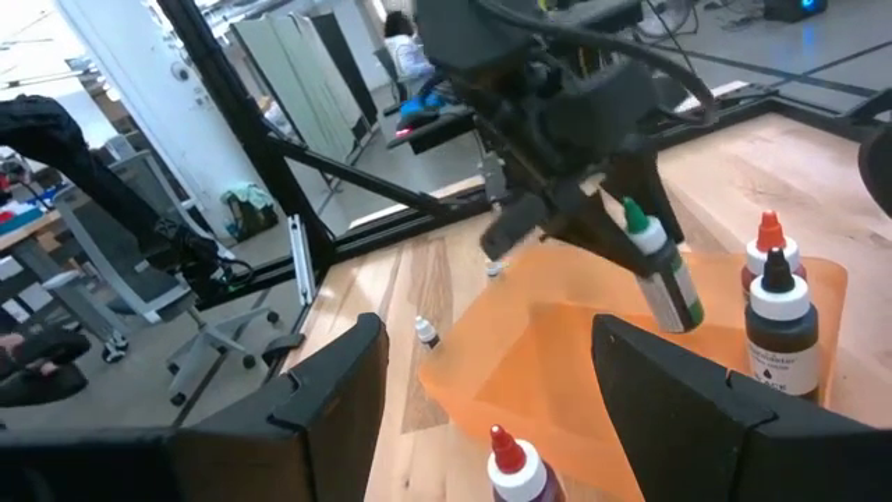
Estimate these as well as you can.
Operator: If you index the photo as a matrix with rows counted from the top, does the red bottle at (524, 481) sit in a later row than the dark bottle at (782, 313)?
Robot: Yes
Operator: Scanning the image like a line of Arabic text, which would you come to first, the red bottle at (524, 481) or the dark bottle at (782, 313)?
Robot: The dark bottle
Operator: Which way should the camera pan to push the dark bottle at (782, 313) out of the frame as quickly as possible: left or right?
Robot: Left
